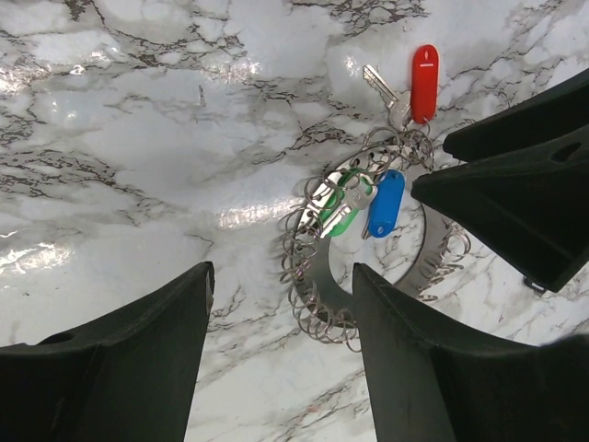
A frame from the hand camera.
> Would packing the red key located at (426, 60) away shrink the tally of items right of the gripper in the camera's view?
yes
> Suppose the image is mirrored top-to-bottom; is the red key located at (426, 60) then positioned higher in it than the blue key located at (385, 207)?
no
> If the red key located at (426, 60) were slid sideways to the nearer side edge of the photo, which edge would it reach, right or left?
right
